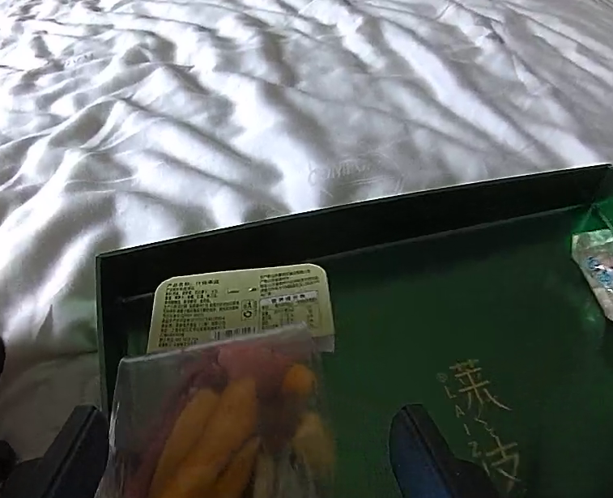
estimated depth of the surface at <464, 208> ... 9.7 in.
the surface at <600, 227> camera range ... 10.6 in.
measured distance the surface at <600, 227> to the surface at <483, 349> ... 5.1 in.
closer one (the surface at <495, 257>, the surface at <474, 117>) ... The surface at <495, 257>.
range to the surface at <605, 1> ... 48.1 in.
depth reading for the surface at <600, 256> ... 9.2 in.
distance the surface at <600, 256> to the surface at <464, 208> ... 3.2 in.
